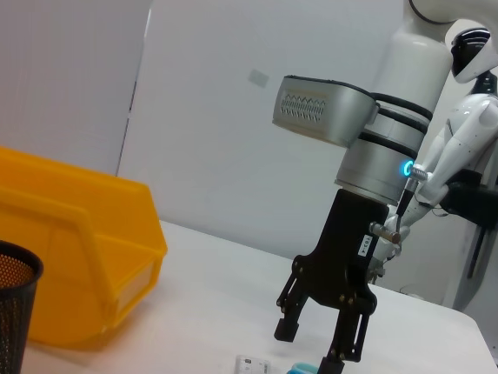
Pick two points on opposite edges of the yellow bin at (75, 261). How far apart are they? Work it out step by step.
Real span ≈ 17.5 cm
Opposite edges: (43, 344), (88, 170)
Span in pixels = √((88 - 43)² + (344 - 170)²) = 180 px
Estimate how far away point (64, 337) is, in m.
0.435
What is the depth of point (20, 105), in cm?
88.0
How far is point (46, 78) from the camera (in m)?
0.870
